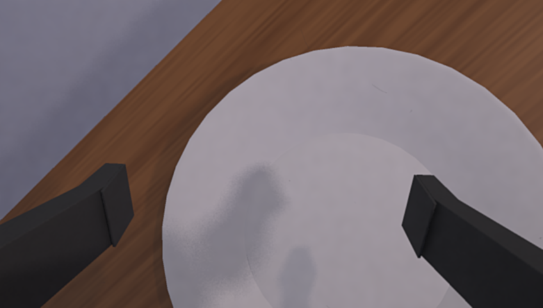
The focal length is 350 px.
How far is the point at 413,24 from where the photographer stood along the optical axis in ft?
0.71

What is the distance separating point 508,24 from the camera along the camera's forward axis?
20.4 centimetres

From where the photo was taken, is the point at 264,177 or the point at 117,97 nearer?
the point at 264,177

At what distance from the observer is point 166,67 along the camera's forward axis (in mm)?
256

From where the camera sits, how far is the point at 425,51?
0.701 feet

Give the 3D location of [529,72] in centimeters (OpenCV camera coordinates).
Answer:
(14.5, -4.6, 19.9)

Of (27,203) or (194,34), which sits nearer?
(194,34)

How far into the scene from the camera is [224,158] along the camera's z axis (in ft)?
0.73

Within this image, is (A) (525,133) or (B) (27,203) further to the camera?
(B) (27,203)

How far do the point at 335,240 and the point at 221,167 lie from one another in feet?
0.27

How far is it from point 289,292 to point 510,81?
0.580 feet

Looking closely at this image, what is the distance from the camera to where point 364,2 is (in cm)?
22.6

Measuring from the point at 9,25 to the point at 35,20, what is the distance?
3.5 cm

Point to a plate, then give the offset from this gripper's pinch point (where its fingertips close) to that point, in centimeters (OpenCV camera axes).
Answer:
(339,183), offset (4.2, 0.2, 7.7)

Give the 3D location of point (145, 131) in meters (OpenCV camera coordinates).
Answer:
(-0.091, -0.016, 0.255)

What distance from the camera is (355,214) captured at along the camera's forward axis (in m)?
0.21

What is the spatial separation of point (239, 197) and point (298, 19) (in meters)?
0.12

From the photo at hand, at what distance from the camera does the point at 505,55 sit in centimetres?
20.3
